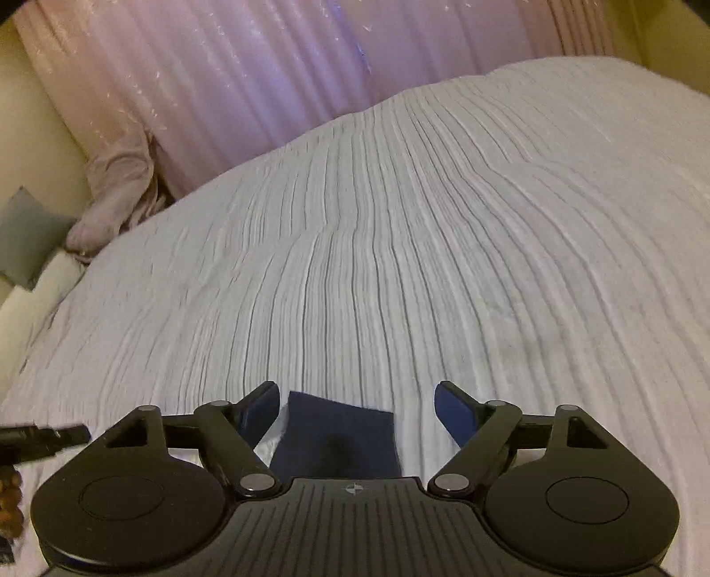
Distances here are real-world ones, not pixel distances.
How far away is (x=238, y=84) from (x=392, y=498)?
5.260 ft

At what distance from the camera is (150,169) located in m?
1.297

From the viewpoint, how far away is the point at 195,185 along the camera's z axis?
4.913 feet

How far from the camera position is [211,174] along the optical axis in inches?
58.33

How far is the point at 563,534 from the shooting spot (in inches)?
1.51

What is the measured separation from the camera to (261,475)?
2.38 inches

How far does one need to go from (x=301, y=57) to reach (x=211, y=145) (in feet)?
2.049

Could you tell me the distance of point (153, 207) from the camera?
1.316 m

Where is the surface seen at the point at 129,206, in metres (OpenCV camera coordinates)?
(-0.998, -0.455, 1.177)

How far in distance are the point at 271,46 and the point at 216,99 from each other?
36.2 centimetres

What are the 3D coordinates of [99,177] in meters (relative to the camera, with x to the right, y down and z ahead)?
(-1.331, -0.686, 1.248)

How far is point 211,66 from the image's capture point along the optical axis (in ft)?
3.538

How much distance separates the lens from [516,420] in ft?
0.274

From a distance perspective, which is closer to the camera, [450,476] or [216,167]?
[450,476]

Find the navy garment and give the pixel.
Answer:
(337, 439)

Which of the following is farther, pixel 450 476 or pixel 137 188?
pixel 137 188

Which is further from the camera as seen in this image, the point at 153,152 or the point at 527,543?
the point at 153,152

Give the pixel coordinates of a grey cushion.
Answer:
[24, 235]

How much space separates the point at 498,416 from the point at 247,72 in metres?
1.563
